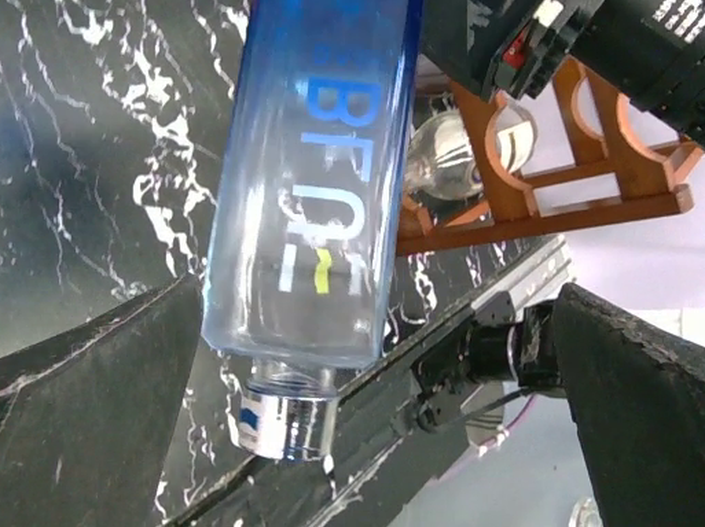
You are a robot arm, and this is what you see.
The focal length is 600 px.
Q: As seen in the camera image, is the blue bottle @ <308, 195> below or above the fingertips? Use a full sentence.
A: In the camera image, the blue bottle @ <308, 195> is above the fingertips.
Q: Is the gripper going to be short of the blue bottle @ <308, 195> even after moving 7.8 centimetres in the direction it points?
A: no
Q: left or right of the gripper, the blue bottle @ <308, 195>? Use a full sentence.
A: Compared with the jaws, the blue bottle @ <308, 195> is off to the left.
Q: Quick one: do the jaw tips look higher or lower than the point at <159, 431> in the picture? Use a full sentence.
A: The jaw tips are higher in the picture.
